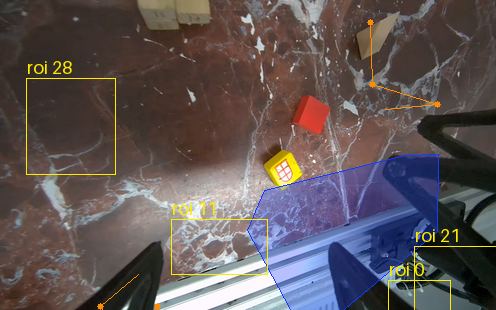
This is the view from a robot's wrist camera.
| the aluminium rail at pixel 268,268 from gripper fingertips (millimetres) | 160 |
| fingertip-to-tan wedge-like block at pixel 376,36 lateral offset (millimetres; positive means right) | +146 |
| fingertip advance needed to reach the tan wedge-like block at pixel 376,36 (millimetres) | 163 |
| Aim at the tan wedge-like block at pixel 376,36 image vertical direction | up |
